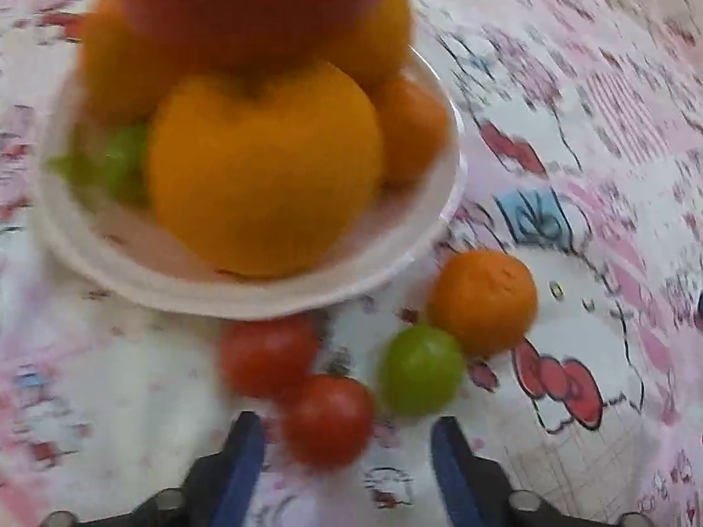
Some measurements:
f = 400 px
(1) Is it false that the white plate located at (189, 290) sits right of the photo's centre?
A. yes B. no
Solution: A
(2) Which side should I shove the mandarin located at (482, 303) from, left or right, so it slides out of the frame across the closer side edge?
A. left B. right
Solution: A
